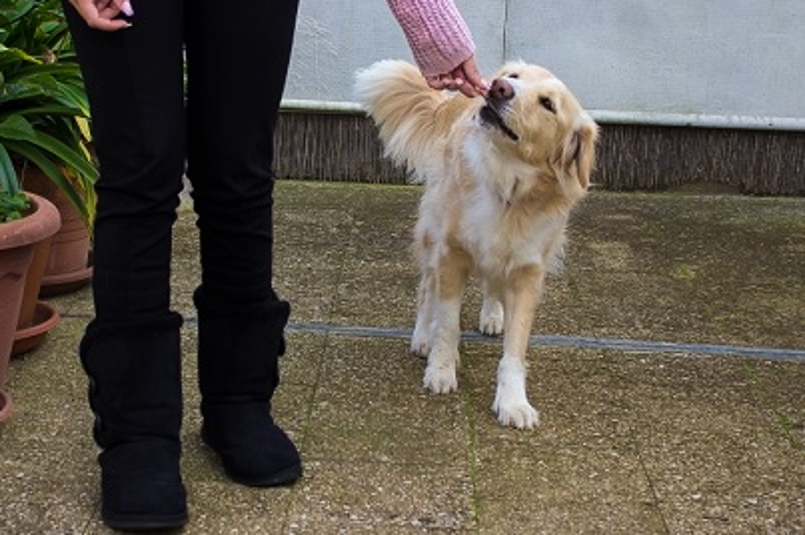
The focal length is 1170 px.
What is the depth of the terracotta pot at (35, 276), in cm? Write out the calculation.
Edges: (43, 238), (23, 329)
Physical size ≈ 24.8 cm
Size in the image = √((43 - 23)² + (329 - 238)²) = 93 px
Distance from the camera = focal length × physical size / size in the image = 1170 × 24.8 / 93 = 312.0 cm
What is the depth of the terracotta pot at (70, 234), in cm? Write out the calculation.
Edges: (34, 167), (56, 295)
Physical size ≈ 40.4 cm
Size in the image = √((56 - 34)² + (295 - 167)²) = 130 px
Distance from the camera = focal length × physical size / size in the image = 1170 × 40.4 / 130 = 363.6 cm
